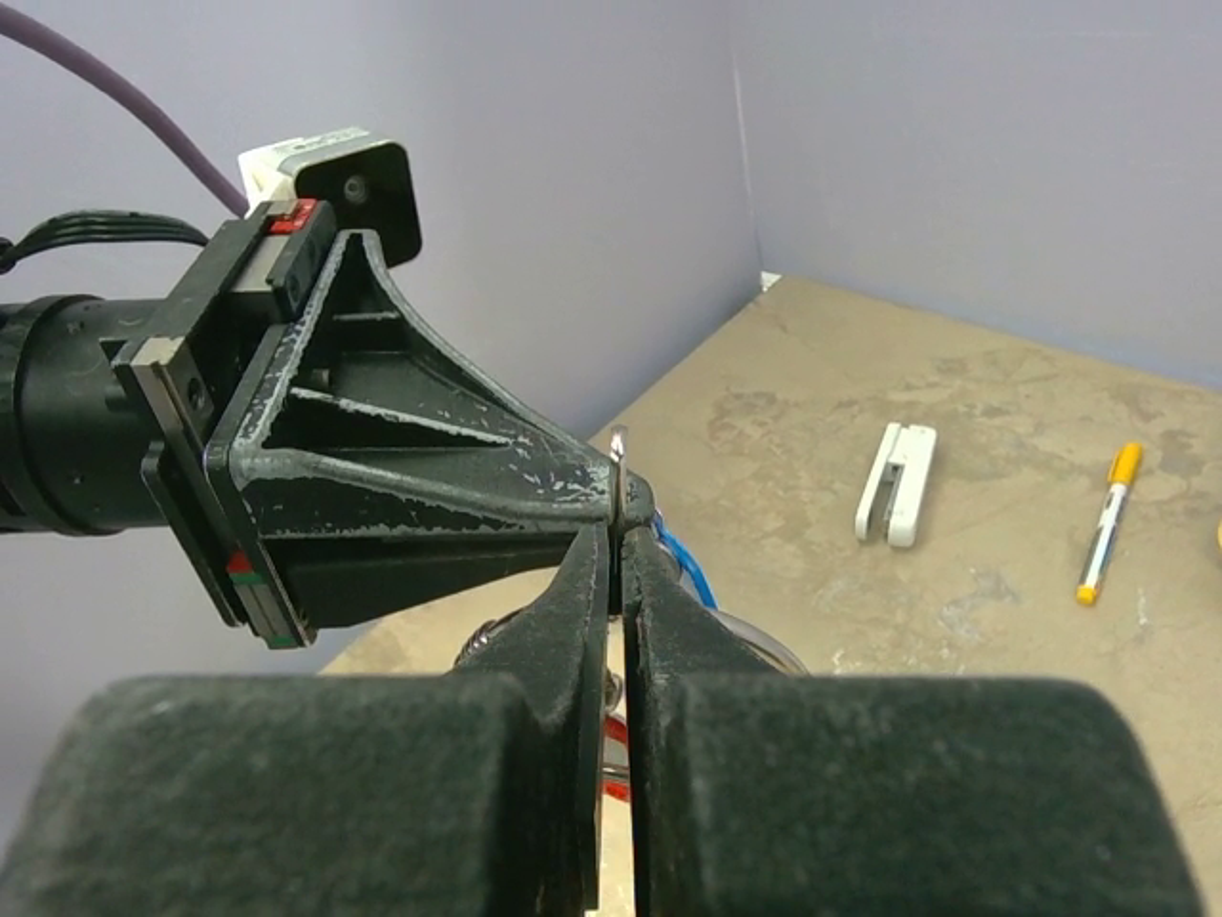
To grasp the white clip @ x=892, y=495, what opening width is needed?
about 3.7 centimetres
